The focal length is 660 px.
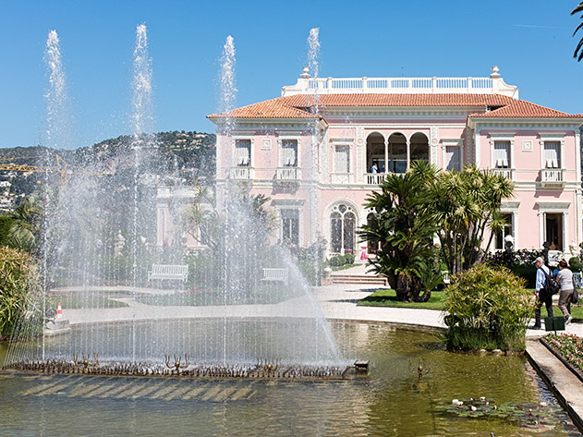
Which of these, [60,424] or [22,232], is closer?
[60,424]

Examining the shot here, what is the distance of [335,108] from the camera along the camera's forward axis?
1474 inches

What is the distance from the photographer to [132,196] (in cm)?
3055

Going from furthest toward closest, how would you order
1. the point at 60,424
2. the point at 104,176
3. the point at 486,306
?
the point at 104,176 > the point at 486,306 > the point at 60,424

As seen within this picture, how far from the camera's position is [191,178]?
33057mm

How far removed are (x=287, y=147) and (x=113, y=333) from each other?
23912mm

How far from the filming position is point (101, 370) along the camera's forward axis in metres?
9.33

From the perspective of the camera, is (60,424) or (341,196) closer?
(60,424)

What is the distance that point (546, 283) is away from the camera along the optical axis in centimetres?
1307

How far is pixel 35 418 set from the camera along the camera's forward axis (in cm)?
698

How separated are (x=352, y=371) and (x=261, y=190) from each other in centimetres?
2724

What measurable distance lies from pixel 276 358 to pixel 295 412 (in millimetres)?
3093

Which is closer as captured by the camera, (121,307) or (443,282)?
(121,307)

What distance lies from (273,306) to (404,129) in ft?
72.6

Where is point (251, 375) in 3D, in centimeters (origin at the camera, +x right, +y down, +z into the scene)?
(-54, 212, 894)

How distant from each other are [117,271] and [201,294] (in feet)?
31.0

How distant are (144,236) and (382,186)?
1934 cm

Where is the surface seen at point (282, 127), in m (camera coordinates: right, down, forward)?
(-0.50, -4.99, 36.00)

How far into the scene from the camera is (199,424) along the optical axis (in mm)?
6718

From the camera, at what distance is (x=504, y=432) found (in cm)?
620

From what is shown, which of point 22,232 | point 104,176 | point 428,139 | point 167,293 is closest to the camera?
point 167,293

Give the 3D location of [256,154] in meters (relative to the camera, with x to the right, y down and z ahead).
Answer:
(-1.92, -3.50, 36.30)

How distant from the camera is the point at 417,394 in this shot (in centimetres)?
781
